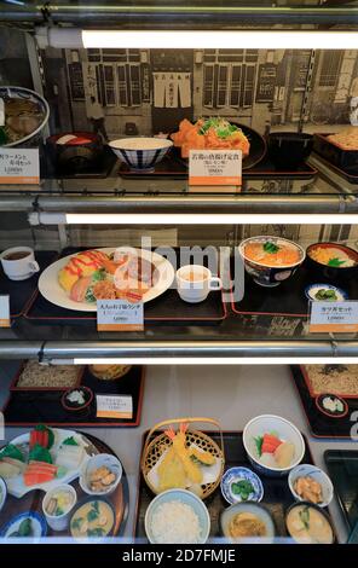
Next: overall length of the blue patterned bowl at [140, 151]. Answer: 10.7 cm.
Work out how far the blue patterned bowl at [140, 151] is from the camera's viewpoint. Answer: 91.3 cm.
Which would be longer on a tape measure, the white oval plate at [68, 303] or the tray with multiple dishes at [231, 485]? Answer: The tray with multiple dishes.
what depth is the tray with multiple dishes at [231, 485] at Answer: 107.5 cm.
